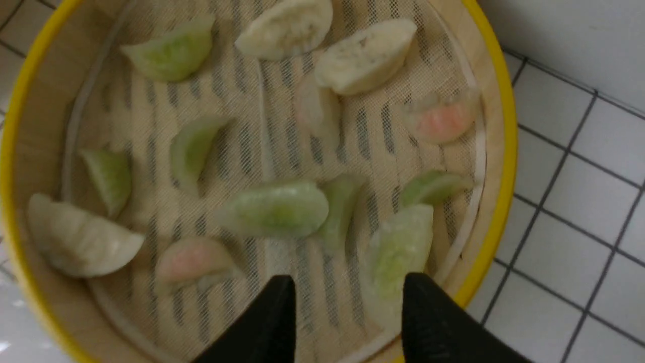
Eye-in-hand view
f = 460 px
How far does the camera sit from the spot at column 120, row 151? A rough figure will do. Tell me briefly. Looks like 25 cm.
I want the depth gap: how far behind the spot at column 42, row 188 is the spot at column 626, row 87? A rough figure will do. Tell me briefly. 5 cm.
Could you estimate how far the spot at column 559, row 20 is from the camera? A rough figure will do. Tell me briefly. Roughly 26 cm.
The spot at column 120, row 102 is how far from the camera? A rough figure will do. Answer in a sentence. That's 26 cm.
